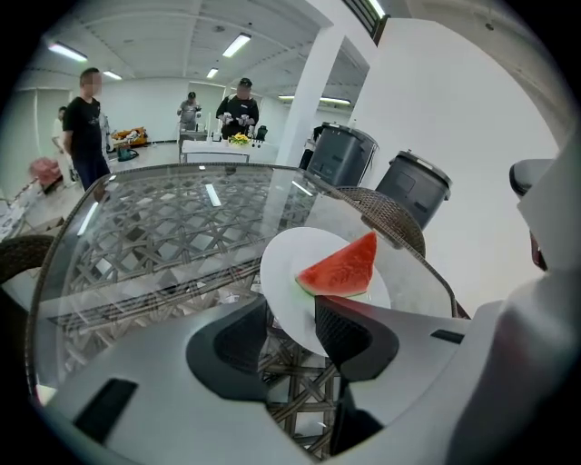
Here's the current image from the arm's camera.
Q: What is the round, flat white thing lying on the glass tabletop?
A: It's a white plate.
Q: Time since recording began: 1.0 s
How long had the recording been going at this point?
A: 1.0 s
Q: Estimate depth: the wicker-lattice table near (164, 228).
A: 14.3 cm
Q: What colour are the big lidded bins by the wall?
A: The big lidded bins are dark grey.
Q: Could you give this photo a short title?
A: Gripper reaching over a glass-topped table
